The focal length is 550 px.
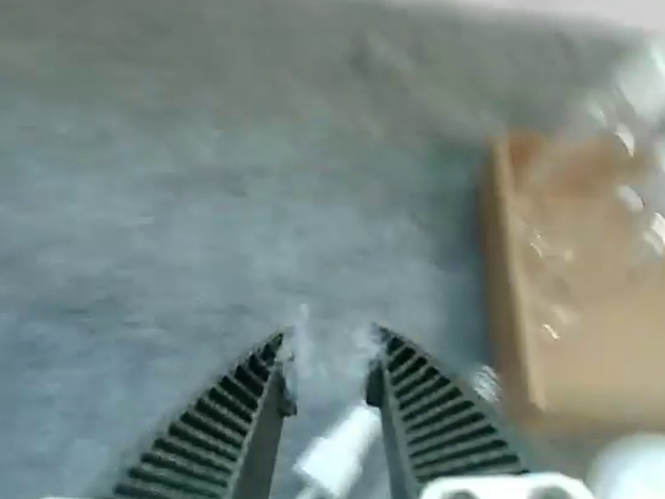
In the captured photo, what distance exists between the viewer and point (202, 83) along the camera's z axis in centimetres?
36.7

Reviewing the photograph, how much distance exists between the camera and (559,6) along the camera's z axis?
40.5 centimetres

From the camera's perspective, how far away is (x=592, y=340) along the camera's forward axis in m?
0.285

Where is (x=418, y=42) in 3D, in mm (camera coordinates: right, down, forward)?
(63, -151, 407)

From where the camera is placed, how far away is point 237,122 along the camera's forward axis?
350 mm

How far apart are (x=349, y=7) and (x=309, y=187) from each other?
0.177 m

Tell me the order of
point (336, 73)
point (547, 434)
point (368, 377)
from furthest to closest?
point (336, 73), point (547, 434), point (368, 377)

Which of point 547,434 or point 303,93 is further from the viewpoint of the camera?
point 303,93

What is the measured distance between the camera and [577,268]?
1.012ft

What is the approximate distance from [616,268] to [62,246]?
11.90 inches

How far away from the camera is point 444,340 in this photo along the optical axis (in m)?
0.280

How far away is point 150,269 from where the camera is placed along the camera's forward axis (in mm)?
289

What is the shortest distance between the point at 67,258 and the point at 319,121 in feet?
0.558

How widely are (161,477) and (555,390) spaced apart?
0.230 metres

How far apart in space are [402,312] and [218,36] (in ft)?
0.795

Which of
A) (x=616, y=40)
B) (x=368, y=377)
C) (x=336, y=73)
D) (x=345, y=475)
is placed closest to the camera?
(x=368, y=377)

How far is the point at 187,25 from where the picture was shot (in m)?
0.397

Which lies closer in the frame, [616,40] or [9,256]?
[9,256]

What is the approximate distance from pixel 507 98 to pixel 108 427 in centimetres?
31.6

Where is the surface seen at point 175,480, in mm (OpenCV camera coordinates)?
(-24, 36, 85)

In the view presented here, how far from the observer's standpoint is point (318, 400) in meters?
0.259

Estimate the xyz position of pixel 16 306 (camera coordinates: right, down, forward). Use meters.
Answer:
(-0.156, 0.028, 0.273)
